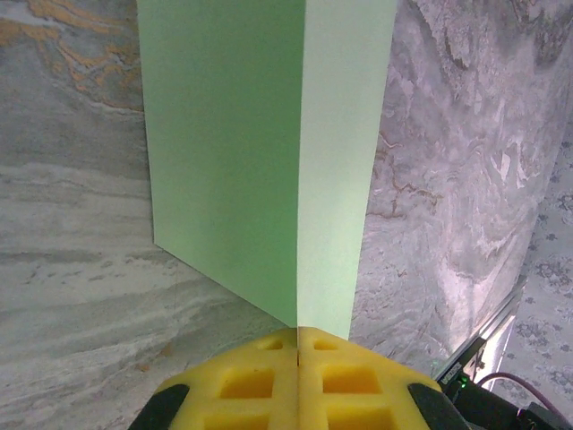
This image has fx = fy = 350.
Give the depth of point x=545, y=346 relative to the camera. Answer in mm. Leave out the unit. 575
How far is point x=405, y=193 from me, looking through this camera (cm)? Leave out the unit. 18.8
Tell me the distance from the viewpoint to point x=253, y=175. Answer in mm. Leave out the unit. 76
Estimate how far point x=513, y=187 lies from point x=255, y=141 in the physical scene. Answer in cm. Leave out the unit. 35.7
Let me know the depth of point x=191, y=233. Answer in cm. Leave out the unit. 8.9
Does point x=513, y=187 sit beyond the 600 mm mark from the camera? no
